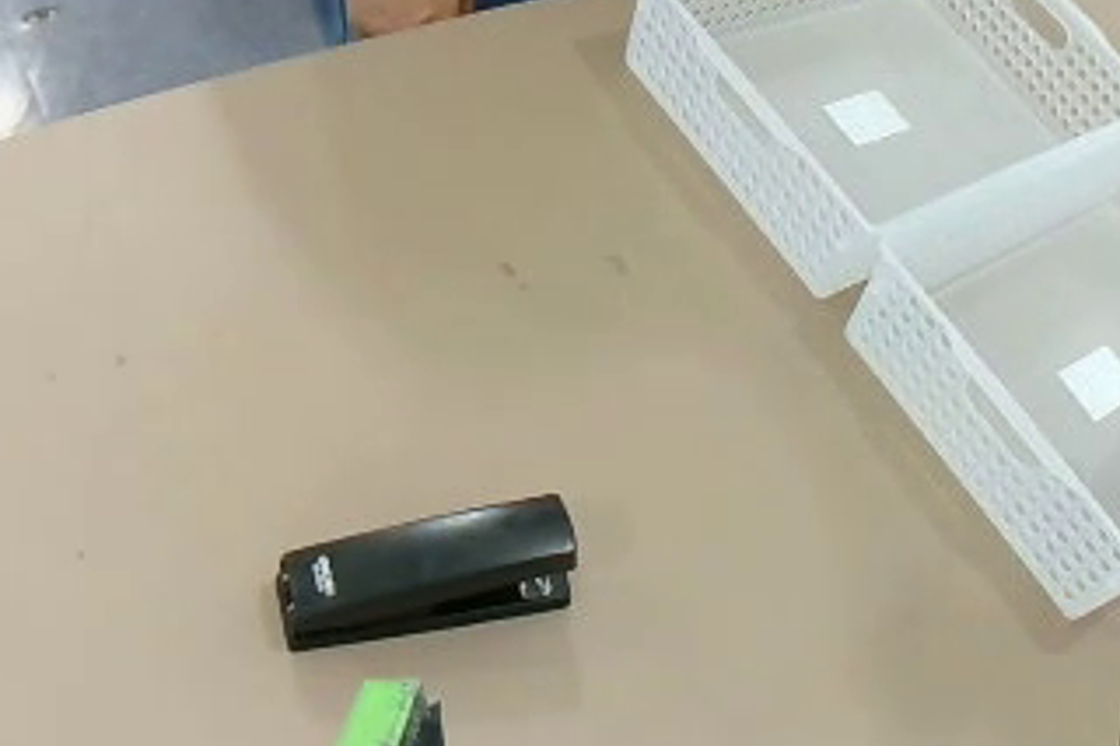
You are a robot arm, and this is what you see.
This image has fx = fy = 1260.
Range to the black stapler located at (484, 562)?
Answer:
47.0 cm
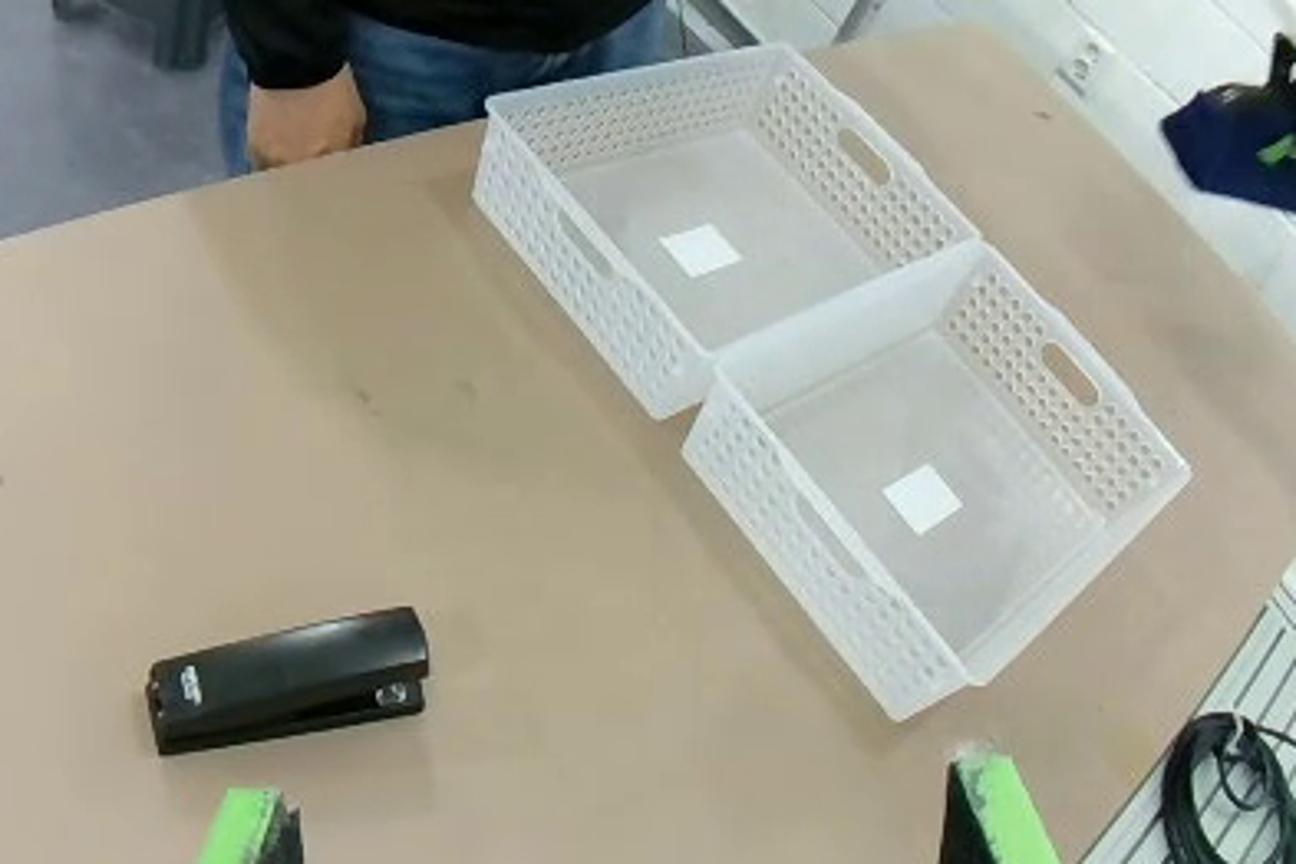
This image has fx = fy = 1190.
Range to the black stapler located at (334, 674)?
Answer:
46.9 cm
